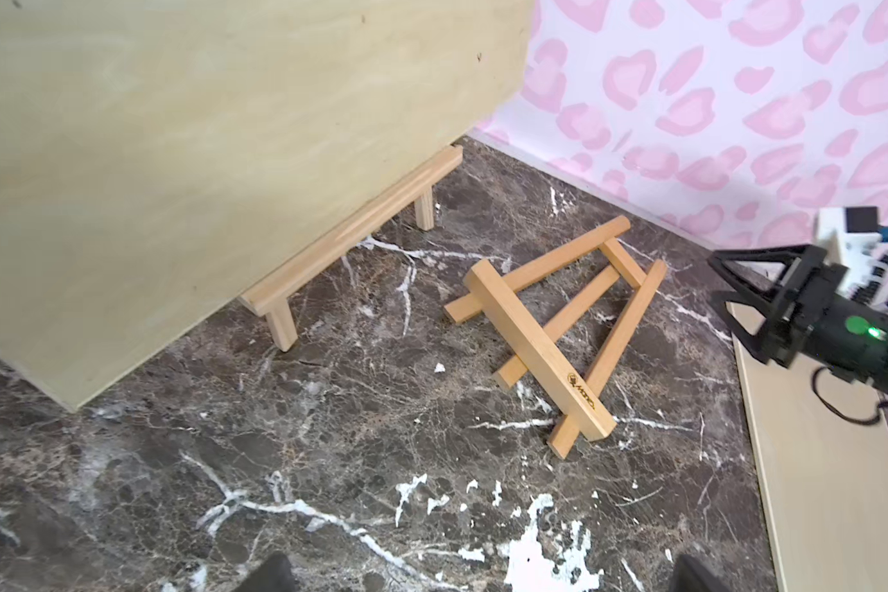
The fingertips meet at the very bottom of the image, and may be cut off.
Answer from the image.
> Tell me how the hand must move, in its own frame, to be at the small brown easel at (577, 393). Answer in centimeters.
Measured from the fingertips in the gripper frame, the small brown easel at (577, 393) lies 8.9 cm right, 13.6 cm down and 26.5 cm forward.
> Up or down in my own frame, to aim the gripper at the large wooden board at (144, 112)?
To aim directly at the large wooden board at (144, 112), the end effector must shift, in its own frame, up.
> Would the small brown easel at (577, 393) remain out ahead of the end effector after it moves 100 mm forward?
Yes.
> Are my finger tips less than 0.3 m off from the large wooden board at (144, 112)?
Yes.
